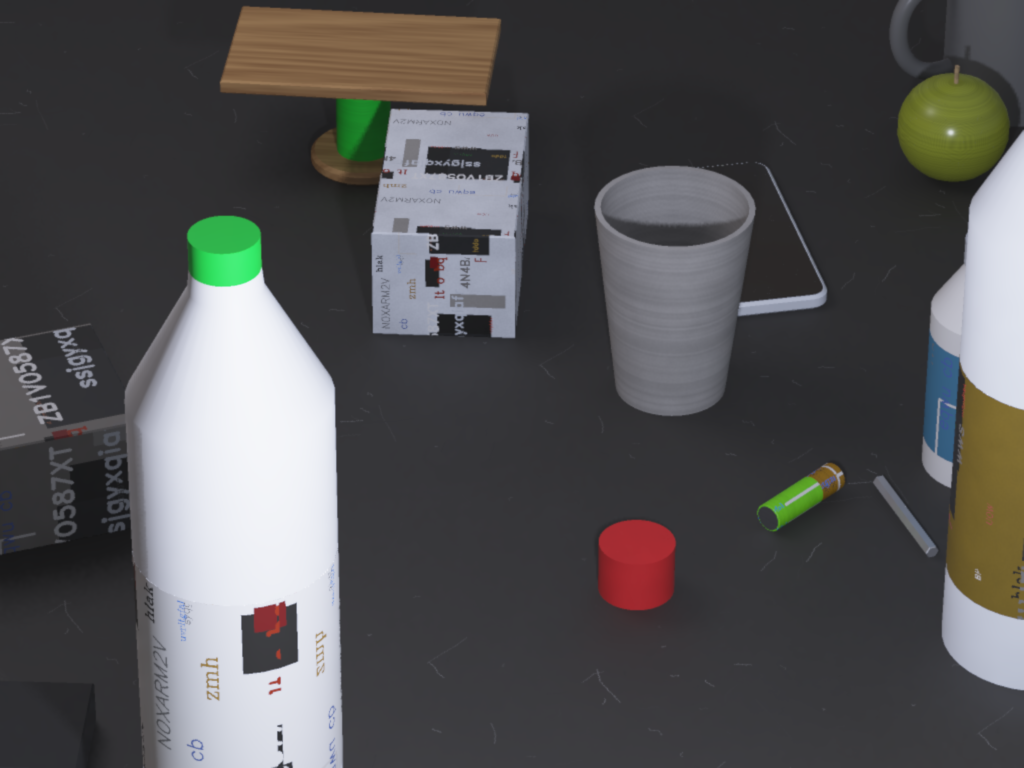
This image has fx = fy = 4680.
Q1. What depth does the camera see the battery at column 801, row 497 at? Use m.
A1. 2.28 meters

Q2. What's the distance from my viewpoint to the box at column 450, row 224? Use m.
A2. 2.40 meters

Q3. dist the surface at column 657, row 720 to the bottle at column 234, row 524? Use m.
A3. 0.30 meters

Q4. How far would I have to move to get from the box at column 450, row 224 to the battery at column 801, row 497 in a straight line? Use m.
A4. 0.25 meters

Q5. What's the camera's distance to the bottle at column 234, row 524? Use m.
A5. 1.94 meters

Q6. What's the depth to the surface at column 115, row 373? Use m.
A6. 2.28 meters

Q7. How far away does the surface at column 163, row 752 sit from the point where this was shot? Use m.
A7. 2.03 meters

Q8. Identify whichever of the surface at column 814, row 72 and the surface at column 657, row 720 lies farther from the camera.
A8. The surface at column 814, row 72

